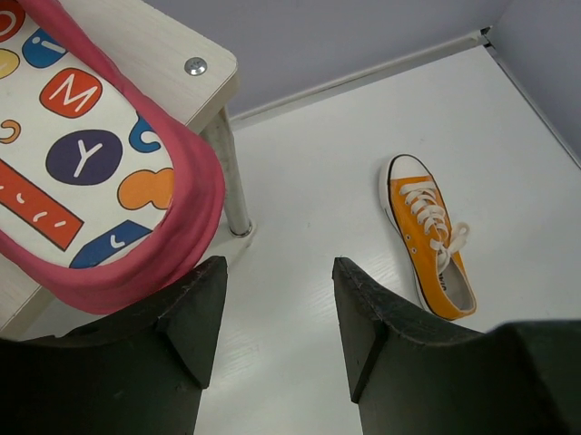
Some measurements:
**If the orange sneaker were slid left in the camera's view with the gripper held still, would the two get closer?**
yes

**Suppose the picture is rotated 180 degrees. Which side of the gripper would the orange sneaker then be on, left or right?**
left

